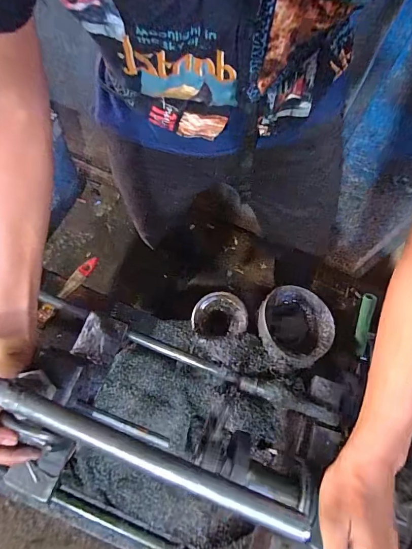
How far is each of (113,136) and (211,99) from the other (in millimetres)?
273

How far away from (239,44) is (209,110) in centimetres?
18.4

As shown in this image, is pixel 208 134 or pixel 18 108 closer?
pixel 18 108

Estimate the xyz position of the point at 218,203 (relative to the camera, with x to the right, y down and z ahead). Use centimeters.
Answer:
(4.8, -27.3, 134.6)

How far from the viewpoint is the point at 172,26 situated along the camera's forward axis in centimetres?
27.0

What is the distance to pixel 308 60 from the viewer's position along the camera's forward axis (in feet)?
1.457

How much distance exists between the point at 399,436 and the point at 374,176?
73.9 centimetres

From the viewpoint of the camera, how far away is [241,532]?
2.667 ft

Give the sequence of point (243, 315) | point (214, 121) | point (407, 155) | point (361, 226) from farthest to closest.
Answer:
point (361, 226), point (407, 155), point (243, 315), point (214, 121)

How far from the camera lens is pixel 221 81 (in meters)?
0.335

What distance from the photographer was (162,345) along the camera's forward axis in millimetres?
479

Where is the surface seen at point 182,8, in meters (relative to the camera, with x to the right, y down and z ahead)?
(-0.017, -0.195, 0.257)

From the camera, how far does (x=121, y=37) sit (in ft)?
0.958

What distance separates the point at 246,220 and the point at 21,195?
1.075 m

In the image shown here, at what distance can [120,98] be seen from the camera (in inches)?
20.06

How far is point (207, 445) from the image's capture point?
1.255 ft

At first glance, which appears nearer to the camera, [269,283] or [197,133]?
[197,133]

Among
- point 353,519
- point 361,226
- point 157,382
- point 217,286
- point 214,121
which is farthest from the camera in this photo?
point 217,286

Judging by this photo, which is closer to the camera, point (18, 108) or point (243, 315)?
point (18, 108)

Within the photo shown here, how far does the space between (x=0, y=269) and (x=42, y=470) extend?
237 mm

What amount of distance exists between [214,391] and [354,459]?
0.620 meters

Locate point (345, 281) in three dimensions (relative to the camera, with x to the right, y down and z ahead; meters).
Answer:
(0.505, 0.025, 1.268)

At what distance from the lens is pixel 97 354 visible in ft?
1.468
